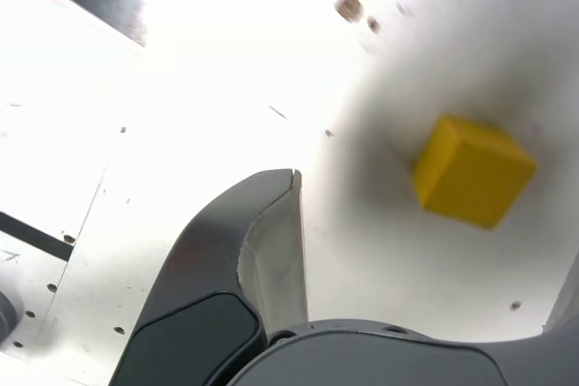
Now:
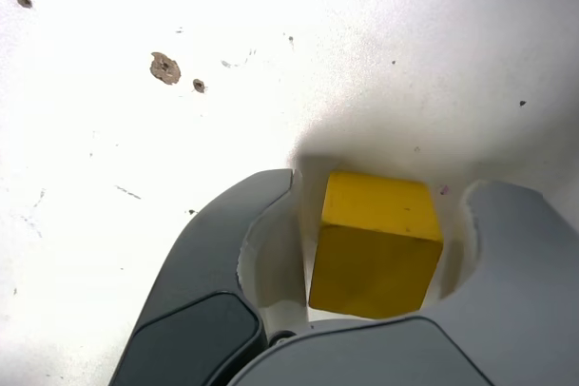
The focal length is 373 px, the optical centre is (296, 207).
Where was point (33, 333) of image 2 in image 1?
[130, 244]
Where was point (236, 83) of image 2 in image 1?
[405, 27]
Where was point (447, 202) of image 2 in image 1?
[537, 140]
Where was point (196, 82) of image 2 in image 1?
[371, 22]
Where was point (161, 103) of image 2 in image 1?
[336, 36]
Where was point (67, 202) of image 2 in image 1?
[216, 117]
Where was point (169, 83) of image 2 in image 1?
[350, 21]
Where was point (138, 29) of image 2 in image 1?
out of view
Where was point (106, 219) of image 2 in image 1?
[247, 135]
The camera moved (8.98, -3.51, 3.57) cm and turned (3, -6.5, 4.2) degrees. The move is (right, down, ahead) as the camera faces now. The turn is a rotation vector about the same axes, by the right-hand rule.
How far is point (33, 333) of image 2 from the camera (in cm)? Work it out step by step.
Match in image 1: (130, 244)
Lens distortion: small
Without the rotation = (130, 244) rotated by (-3, 6.5, -4.2) degrees = (181, 272)
Parallax in x = 181 − 33 = 148 px
Pixels from centre = 181 − 296 = -115 px
Depth = (focal length × move right − pixels from centre × move ahead) ÷ parallax = (373 × 8.98 − (-115) × 3.57) ÷ 148 = (3349.54 − (-410.55)) ÷ 148 = 3760.09 ÷ 148 = 25.4 cm
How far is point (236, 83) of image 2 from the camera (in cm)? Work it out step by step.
Match in image 1: (405, 27)
Lens distortion: small
Without the rotation = (405, 27) rotated by (-3, 6.5, -4.2) degrees = (436, 35)
Parallax in x = 436 − 236 = 200 px
Pixels from centre = 436 − 296 = 140 px
Depth = (focal length × move right − pixels from centre × move ahead) ÷ parallax = (373 × 8.98 − 140 × 3.57) ÷ 200 = (3349.54 − 499.8) ÷ 200 = 2849.74 ÷ 200 = 14.2 cm
